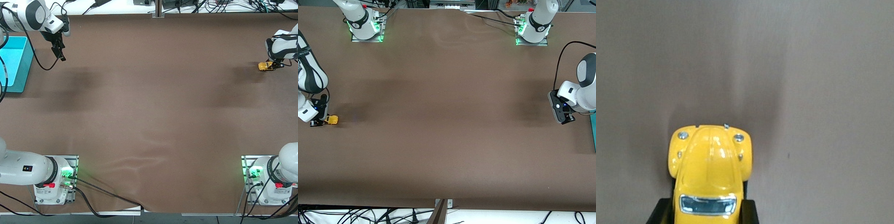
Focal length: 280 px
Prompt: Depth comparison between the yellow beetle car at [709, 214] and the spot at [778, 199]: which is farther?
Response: The spot at [778, 199]

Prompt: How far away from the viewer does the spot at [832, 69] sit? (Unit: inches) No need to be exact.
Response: Roughly 7 inches

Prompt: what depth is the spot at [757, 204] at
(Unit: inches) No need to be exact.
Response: Roughly 7 inches

